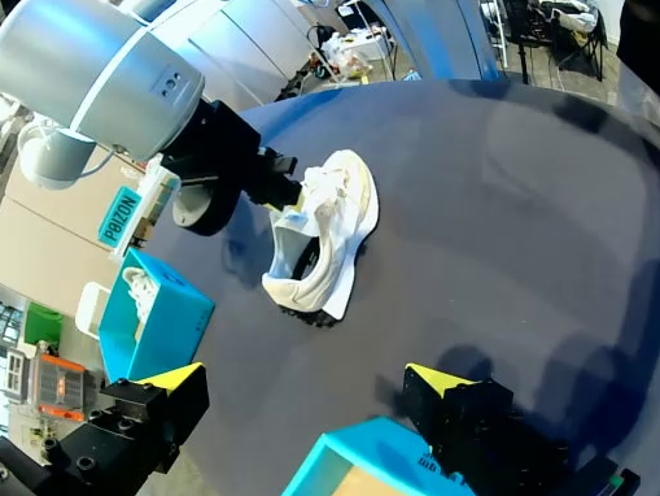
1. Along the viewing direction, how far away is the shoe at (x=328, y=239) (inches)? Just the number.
13.6
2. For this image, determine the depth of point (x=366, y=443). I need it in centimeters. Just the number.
19.8
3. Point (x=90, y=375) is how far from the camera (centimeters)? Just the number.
237.0
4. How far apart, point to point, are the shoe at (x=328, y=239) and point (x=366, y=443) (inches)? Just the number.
9.4
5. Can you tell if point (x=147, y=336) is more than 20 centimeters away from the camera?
yes
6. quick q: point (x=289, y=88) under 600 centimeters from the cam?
yes
